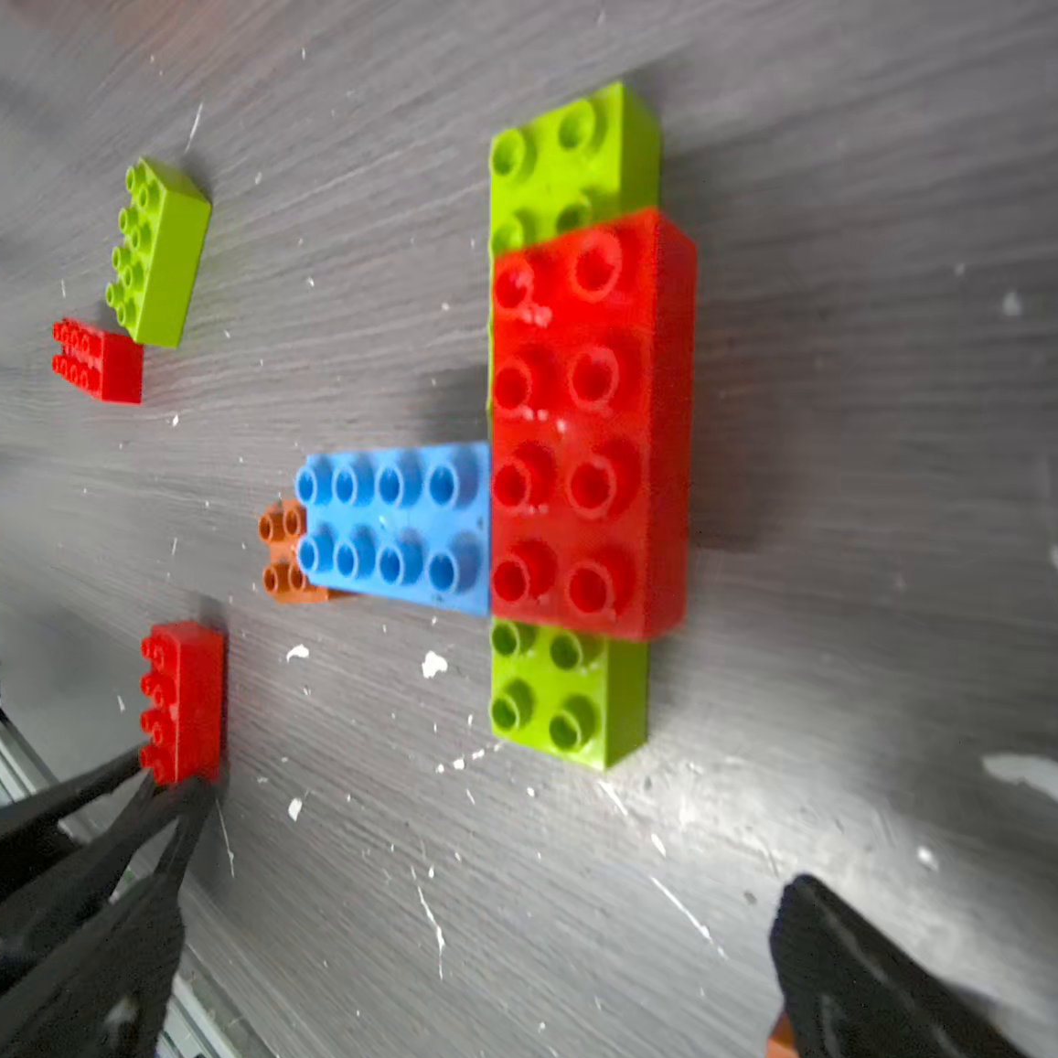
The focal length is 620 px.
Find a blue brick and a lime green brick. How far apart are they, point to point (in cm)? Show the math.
Blue brick: at (394, 539), depth ≈ 14.0 cm
Lime green brick: at (571, 679), depth ≈ 13.0 cm
Gap in the image plane ≈ 4.8 cm
Depth gap = 14.0 − 13.0 = 1.0 cm
Straight-line distance = √(gap in the image plane² + depth gap²) = √(4.8² + 1.0²) = 4.9 cm
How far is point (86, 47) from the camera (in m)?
0.349
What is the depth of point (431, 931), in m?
0.202
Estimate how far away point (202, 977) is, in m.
0.332
